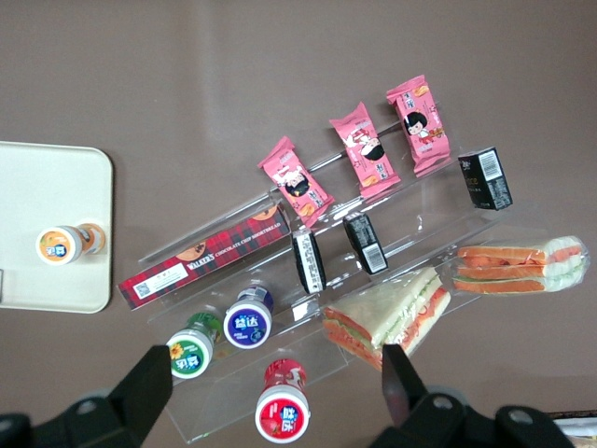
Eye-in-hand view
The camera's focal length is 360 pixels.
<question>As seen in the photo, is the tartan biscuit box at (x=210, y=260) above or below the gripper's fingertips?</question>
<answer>above</answer>
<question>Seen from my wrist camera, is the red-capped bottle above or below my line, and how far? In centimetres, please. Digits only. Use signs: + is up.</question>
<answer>-16.4</answer>
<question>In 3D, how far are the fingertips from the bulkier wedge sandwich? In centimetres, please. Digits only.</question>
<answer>22.8</answer>
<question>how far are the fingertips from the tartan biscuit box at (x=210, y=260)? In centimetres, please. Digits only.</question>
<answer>33.3</answer>
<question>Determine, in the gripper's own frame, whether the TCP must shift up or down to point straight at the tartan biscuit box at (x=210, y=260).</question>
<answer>down</answer>
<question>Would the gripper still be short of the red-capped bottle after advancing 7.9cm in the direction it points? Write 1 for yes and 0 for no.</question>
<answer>1</answer>
